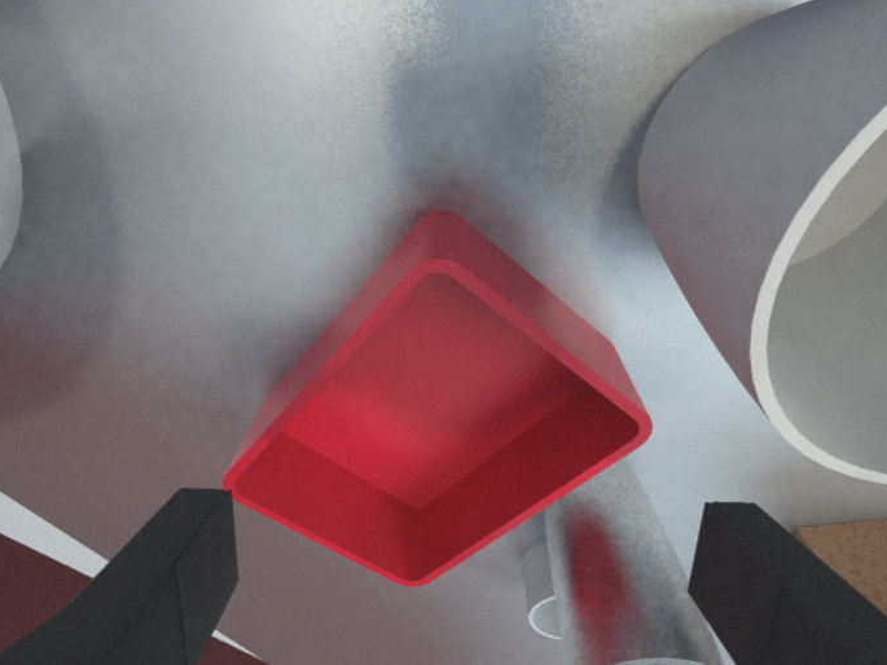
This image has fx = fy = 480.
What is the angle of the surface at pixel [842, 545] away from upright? roughly 0°
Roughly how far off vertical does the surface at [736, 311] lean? roughly 1°
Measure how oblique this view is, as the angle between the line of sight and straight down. roughly 33°
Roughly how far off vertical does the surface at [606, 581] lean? roughly 1°
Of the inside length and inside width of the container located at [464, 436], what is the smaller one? roughly 3.2 inches
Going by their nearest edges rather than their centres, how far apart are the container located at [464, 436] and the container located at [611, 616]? roughly 0.9 inches
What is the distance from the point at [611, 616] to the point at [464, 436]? roughly 2.9 inches
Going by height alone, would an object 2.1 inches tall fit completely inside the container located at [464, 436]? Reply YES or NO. NO
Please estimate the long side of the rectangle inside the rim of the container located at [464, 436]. roughly 4.3 inches
